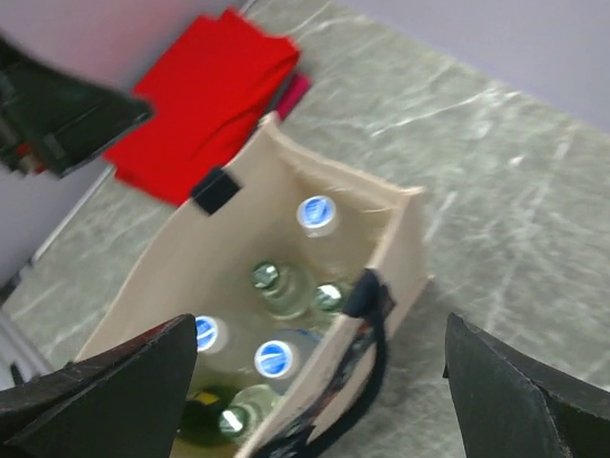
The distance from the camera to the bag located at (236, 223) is 40.3cm.
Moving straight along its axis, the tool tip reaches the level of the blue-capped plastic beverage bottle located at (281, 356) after 9.3cm.
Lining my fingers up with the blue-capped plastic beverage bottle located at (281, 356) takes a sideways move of 3.7cm left.
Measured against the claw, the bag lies left.
